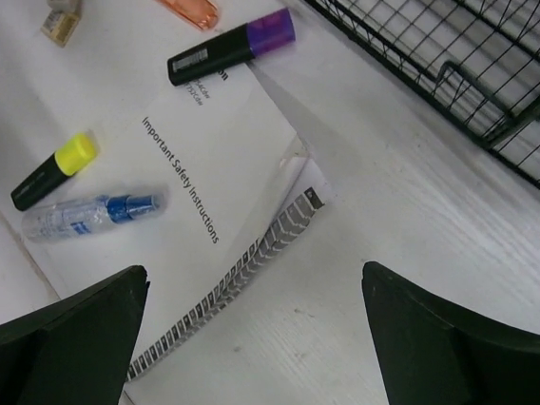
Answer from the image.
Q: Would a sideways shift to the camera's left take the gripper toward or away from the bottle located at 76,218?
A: toward
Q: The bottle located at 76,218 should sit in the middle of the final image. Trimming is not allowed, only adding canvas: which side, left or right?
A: left
